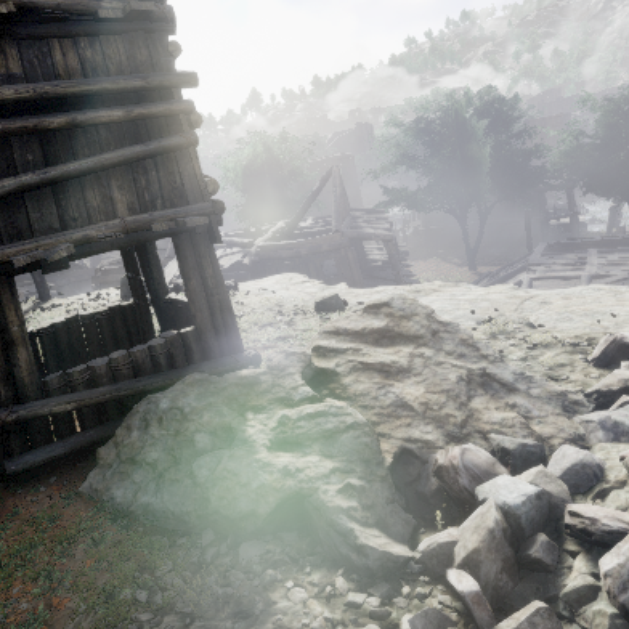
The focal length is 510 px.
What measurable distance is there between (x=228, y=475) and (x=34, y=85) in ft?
17.1

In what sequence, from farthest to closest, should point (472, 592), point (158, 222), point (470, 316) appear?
point (470, 316)
point (158, 222)
point (472, 592)

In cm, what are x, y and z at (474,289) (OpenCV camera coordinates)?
(349, -61, 1184)

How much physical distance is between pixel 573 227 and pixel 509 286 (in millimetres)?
34491

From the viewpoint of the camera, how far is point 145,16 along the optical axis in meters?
6.49

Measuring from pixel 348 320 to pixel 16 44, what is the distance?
18.0 feet

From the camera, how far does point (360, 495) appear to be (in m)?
4.85

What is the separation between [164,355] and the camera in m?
7.42

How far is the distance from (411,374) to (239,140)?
40949mm

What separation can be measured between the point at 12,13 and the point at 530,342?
834 cm

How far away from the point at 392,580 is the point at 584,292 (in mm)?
8133

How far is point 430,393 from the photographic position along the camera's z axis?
5.67m

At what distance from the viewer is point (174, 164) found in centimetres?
727

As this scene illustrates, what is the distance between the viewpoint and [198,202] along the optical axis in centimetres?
748

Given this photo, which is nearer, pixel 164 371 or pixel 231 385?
pixel 231 385

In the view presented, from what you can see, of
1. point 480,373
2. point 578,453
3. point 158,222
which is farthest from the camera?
point 158,222

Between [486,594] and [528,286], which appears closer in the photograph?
[486,594]

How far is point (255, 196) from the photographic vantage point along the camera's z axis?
41.5 meters

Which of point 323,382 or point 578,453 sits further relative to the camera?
point 323,382

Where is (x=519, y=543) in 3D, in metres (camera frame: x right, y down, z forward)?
(1.53, 1.72, 4.24)

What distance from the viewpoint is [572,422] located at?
5.45 metres

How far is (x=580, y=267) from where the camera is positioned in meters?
24.6

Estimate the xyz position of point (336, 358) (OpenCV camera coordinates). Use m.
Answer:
(0.23, 0.51, 6.32)
